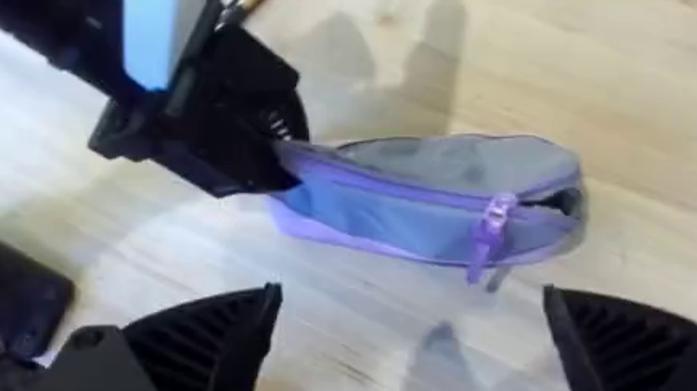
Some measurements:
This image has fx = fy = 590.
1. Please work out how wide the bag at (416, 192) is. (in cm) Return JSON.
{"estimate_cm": 8.3}
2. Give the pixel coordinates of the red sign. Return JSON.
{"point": null}
